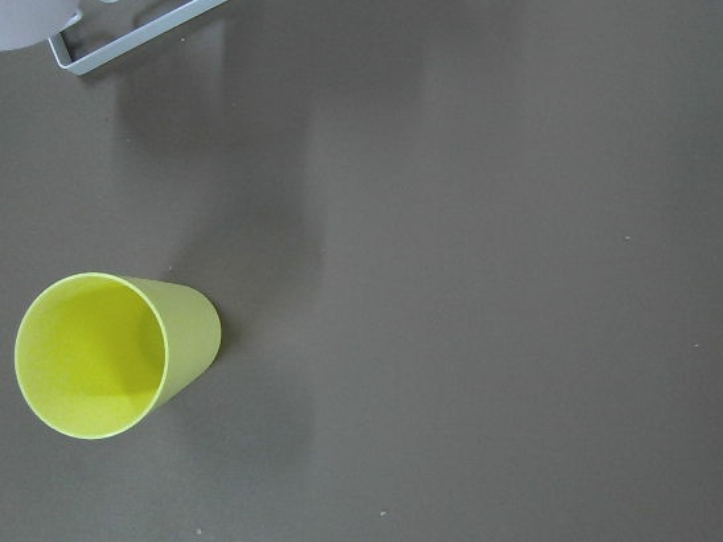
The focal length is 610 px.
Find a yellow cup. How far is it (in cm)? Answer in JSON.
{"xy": [107, 356], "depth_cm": 33.9}
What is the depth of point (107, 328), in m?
0.34
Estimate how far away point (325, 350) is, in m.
0.36
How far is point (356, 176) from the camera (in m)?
0.36
